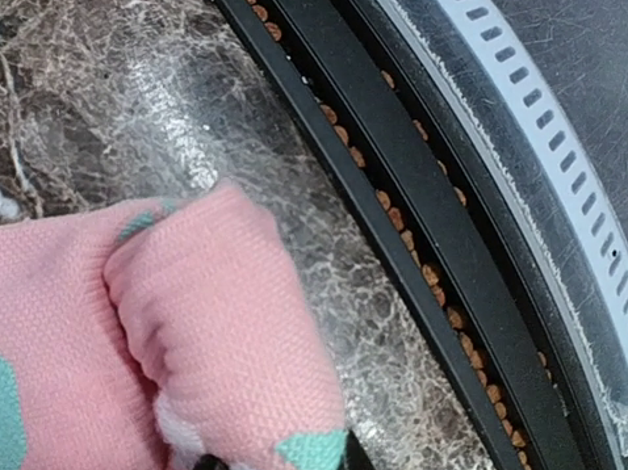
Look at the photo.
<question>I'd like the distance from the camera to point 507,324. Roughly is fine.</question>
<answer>15 cm</answer>
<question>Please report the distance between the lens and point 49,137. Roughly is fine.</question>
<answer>10 cm</answer>
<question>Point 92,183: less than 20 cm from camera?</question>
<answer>yep</answer>
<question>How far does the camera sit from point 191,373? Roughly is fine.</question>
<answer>7 cm</answer>
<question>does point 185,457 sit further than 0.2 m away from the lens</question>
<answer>nope</answer>
